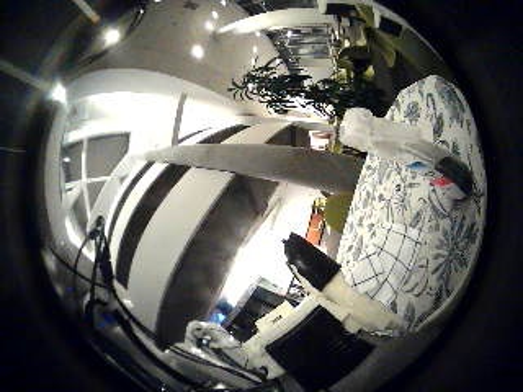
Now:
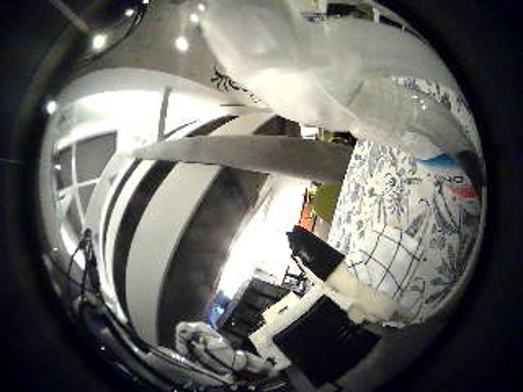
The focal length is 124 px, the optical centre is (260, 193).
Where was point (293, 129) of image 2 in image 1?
[304, 141]
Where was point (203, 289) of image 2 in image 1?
[206, 293]
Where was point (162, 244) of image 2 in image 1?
[171, 245]
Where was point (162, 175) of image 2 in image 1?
[175, 178]
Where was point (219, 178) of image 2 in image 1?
[232, 185]
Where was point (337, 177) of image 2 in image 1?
[348, 187]
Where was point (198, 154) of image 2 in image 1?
[211, 160]
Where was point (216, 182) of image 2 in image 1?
[228, 188]
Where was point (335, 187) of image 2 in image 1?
[346, 197]
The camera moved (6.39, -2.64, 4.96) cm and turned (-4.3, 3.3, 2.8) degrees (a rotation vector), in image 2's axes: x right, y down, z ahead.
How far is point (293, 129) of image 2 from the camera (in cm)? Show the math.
In image 1: (304, 141)
Lens distortion: too large to triangulate
Estimated depth ≈ 423.8 cm
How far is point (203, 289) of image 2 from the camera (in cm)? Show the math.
In image 1: (206, 293)
Lens distortion: too large to triangulate
Estimated depth ≈ 219.7 cm
